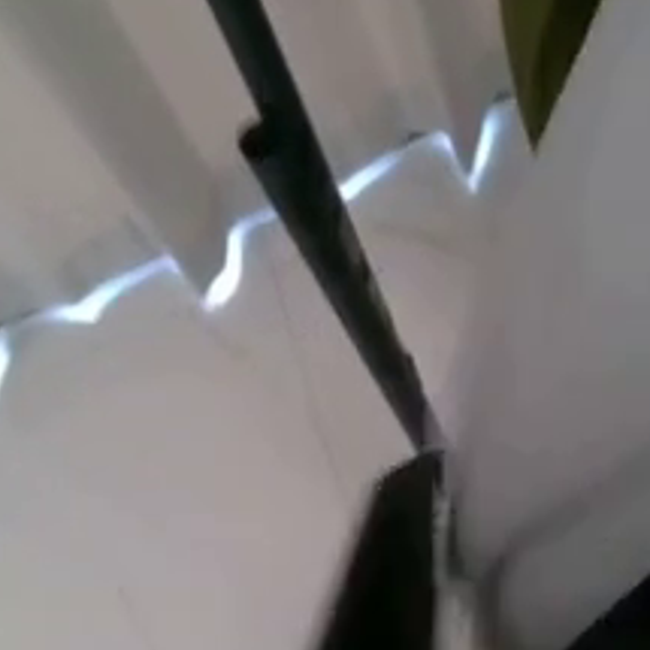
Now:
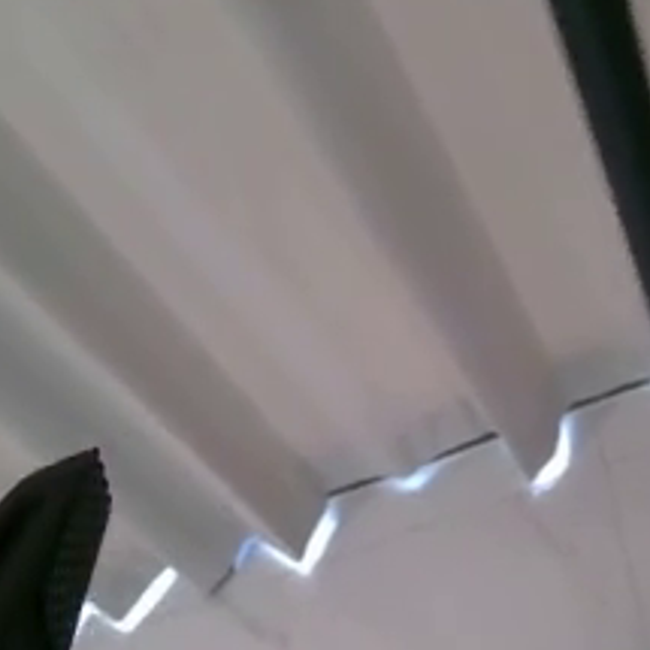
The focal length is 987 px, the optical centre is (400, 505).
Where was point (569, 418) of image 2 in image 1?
[237, 233]
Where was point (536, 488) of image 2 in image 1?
[209, 304]
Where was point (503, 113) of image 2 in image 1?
out of view
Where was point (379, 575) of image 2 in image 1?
[60, 403]
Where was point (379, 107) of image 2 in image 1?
out of view
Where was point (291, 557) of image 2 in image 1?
out of view
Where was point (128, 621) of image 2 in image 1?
out of view
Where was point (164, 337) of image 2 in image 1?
out of view
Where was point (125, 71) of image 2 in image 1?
out of view
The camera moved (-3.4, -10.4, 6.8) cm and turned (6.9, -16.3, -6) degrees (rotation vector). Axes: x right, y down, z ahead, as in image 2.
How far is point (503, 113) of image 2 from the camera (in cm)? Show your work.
Same point in image 1: out of view, so can't triangulate
Depth ≈ 105.8 cm
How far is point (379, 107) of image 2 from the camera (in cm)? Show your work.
Same point in image 1: out of view, so can't triangulate
Depth ≈ 102.8 cm
